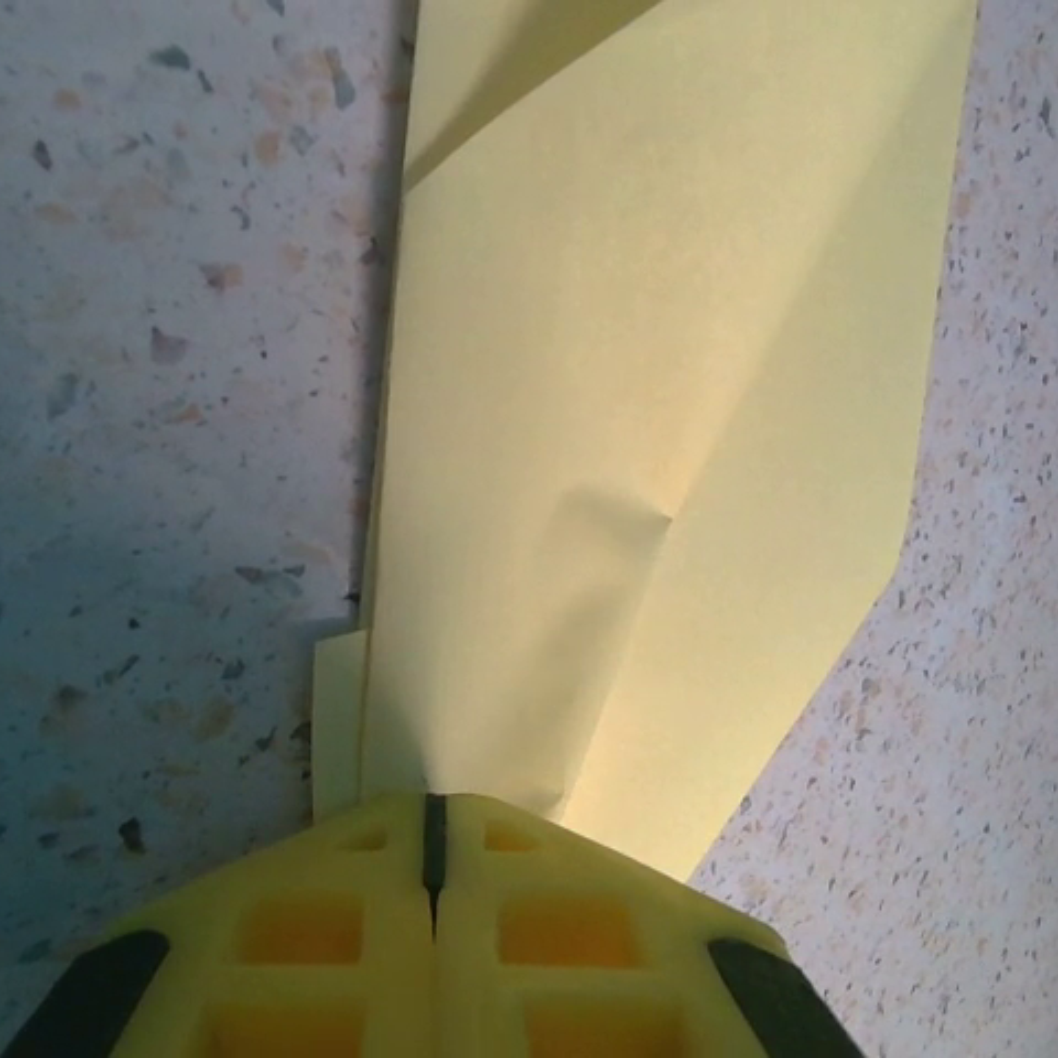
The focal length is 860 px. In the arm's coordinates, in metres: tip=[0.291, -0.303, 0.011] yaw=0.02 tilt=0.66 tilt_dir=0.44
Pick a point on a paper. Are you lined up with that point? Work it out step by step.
Paper: at (675, 203)
Going straight down, the gripper lands at: (421, 831)
Offset right in the picture ≈ 0.029 m
Offset up in the picture ≈ 0.067 m
Picture right, in the arm's axes = (cos(yaw), sin(yaw)) = (cos(0.02), sin(0.02)) = (1.000, 0.020)
Picture up, in the arm's axes = (-sin(yaw), cos(yaw)) = (-0.020, 1.000)
Move = offset right × picture right + offset up × picture up = 0.029 × (1.000, 0.020) + 0.067 × (-0.020, 1.000) = (0.028, 0.068) m
Goal = tip + move = (0.291, -0.303) + (0.028, 0.068) = (0.319, -0.235) m
Distance to move = √(0.028² + 0.068²) = 0.074 m
Lined up (within 0.02 m)? 0.074 ≥ 0.02, so no
